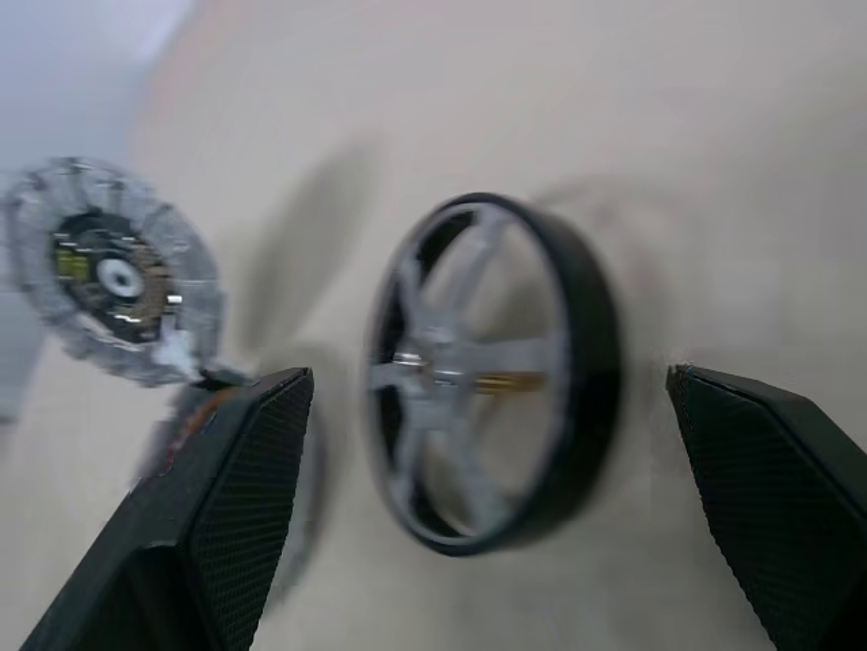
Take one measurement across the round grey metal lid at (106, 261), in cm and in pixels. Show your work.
True span ≈ 9.1 cm
Edges: (31, 168), (198, 373)
Span in pixels = √((198 − 31)² + (373 − 168)²) = 264 px
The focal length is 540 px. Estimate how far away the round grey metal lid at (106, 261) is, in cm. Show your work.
Distance from the camera = focal length × true span / span in pixels = 540 × 9.1 / 264 = 18.6 cm
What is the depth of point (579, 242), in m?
0.118
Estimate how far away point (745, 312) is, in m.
0.101
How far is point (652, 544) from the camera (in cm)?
9.6
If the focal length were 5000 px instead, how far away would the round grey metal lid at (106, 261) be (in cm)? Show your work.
Distance from the camera = focal length × true span / span in pixels = 5000 × 9.1 / 264 = 172.3 cm
